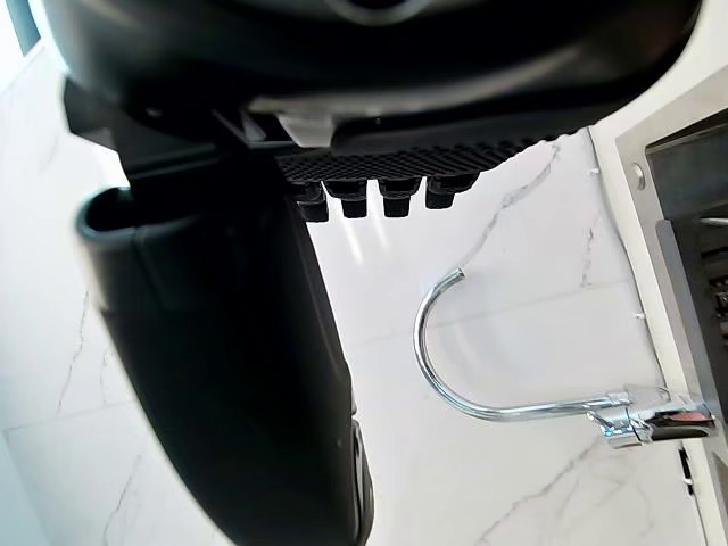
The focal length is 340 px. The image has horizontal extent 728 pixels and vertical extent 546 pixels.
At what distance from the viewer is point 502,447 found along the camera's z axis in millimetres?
575

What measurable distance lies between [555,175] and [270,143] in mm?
535

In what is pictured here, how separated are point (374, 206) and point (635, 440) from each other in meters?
0.468

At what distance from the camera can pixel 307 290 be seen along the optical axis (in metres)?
0.062

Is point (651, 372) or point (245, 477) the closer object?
point (245, 477)

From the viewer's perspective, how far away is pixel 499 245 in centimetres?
53.3

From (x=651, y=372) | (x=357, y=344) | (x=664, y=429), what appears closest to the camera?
(x=664, y=429)

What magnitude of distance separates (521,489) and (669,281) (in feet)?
1.370

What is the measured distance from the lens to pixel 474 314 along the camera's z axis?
1.841 ft

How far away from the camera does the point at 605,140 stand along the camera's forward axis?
1.387 ft

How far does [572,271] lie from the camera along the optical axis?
0.505 metres

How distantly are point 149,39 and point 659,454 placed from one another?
0.707m

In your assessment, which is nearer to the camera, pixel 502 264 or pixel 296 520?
pixel 296 520

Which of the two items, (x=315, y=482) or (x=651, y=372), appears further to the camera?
(x=651, y=372)

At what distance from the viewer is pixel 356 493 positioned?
0.264ft

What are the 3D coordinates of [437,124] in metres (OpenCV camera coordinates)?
(0.010, -0.024, 0.053)

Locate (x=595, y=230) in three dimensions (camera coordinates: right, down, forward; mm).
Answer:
(318, -65, 487)

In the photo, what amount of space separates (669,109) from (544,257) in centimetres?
26.7

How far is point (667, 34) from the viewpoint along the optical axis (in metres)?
0.042

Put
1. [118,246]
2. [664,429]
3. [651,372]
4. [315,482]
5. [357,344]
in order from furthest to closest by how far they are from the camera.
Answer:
[357,344]
[651,372]
[664,429]
[315,482]
[118,246]

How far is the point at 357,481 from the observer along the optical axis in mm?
82

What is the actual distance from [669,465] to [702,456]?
0.098m

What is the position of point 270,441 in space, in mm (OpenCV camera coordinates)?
(-18, 30, 61)
